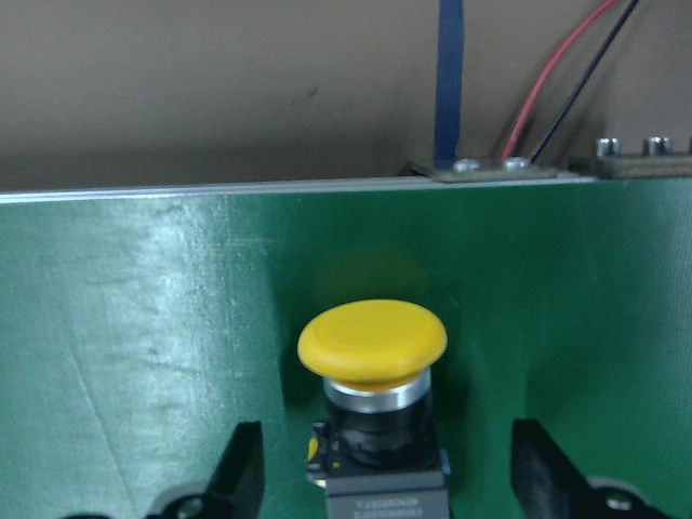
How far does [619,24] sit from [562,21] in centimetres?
2.0

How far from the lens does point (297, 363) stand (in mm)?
159

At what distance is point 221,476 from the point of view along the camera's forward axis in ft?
0.392

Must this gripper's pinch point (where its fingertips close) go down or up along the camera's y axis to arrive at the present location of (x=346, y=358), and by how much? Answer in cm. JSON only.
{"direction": "up", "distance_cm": 3.2}

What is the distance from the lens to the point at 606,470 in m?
0.165

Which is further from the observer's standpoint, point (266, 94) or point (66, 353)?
point (266, 94)

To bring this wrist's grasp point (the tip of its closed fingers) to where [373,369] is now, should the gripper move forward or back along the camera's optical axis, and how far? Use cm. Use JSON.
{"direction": "back", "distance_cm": 3.1}

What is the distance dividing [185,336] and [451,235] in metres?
0.087

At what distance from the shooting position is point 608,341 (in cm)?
15.4

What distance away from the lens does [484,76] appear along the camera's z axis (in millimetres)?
202

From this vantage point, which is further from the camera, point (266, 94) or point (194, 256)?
point (266, 94)

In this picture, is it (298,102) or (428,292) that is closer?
(428,292)

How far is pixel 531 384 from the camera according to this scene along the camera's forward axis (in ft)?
0.520

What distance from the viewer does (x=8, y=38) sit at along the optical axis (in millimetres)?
203

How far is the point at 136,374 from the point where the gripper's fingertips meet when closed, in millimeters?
82

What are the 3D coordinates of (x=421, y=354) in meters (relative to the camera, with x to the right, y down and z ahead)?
(0.019, 0.025, 0.132)

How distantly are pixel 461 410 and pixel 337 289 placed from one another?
56 millimetres

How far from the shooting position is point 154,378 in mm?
161

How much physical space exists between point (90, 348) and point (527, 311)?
0.137 meters

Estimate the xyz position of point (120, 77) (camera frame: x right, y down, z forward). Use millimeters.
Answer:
(-93, -75, 206)

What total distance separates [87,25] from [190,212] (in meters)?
0.114

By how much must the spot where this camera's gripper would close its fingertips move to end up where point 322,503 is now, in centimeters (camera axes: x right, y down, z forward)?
(-2.0, 2.4, 0.9)

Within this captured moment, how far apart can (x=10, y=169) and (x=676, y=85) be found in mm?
280

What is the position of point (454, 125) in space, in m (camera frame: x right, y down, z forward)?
(0.044, -0.055, 0.207)

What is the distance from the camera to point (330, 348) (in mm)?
134
